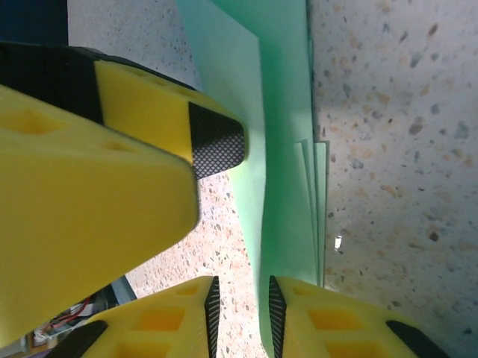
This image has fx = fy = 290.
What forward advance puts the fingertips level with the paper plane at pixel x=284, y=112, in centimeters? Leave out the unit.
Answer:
4.1
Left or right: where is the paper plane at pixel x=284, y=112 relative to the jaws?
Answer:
right
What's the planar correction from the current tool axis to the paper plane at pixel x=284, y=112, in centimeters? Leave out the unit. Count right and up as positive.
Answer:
(1.5, 4.7)
